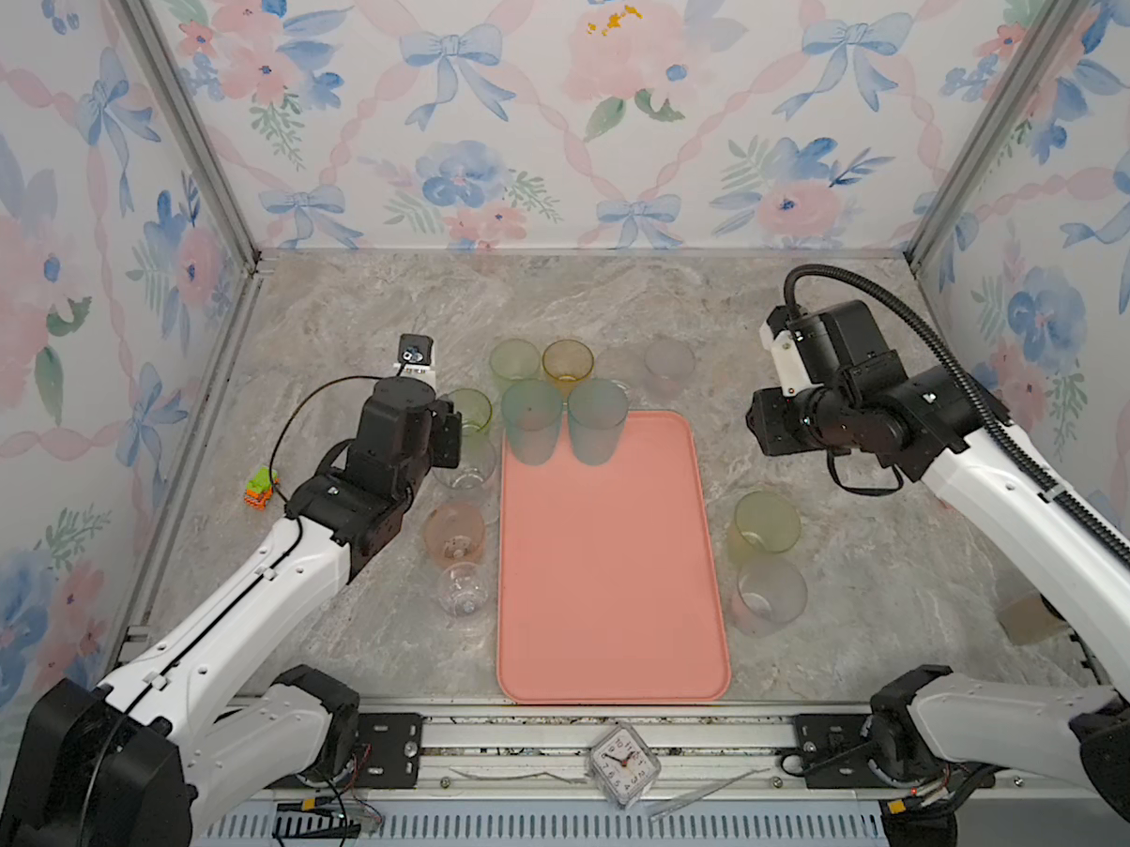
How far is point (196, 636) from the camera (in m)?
0.463
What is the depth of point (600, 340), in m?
1.132
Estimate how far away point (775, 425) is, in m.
0.691
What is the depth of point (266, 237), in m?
1.266
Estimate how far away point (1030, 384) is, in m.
1.004
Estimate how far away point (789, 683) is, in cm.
80.5
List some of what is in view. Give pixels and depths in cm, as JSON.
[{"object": "clear pinkish cup", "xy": [769, 595], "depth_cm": 84.5}, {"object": "yellow green cup", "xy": [756, 529], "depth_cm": 91.0}, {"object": "clear textured cup", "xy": [672, 359], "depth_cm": 100.9}, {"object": "amber yellow cup", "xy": [570, 355], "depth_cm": 102.7}, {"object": "bright green glass", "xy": [474, 404], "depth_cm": 96.5}, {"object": "small clear glass", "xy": [463, 591], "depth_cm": 86.7}]
